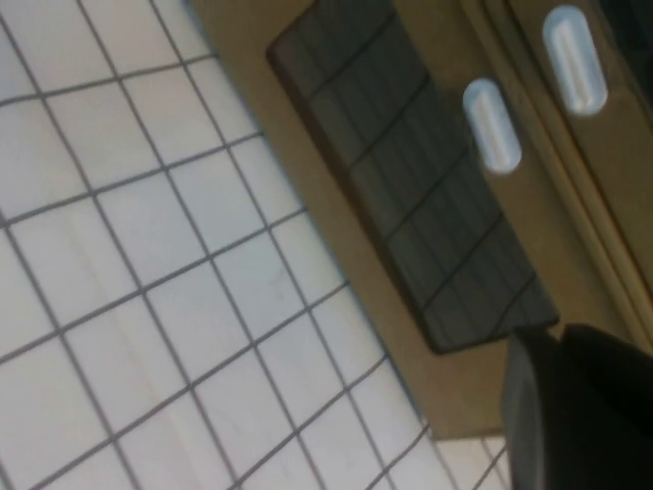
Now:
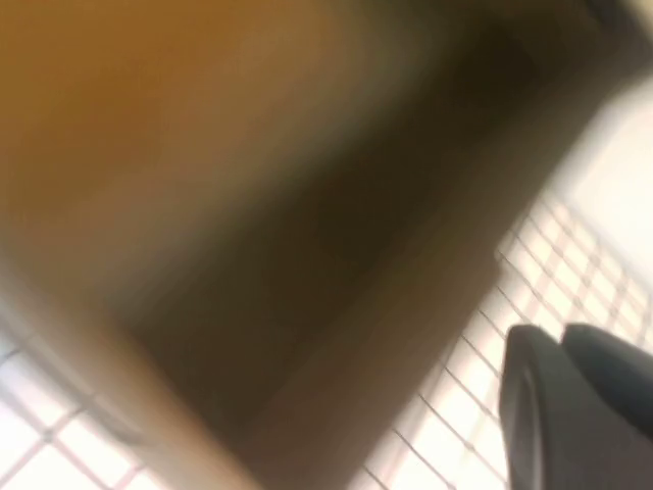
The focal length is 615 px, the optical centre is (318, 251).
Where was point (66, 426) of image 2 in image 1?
out of view
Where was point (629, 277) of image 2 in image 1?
out of view
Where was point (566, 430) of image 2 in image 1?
on the gripper
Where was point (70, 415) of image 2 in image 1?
out of view
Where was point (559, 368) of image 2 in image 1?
on the gripper
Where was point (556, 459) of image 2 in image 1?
on the gripper
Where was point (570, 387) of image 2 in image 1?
on the gripper
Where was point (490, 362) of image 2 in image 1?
out of view
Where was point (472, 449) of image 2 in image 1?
out of view
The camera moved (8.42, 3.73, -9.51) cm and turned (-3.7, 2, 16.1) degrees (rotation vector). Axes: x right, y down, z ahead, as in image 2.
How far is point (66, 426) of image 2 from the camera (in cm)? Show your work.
In image 1: out of view, so can't triangulate
Depth by eye ≈ 34.3 cm
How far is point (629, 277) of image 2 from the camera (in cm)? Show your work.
In image 1: out of view, so can't triangulate
Depth by eye ≈ 71.4 cm
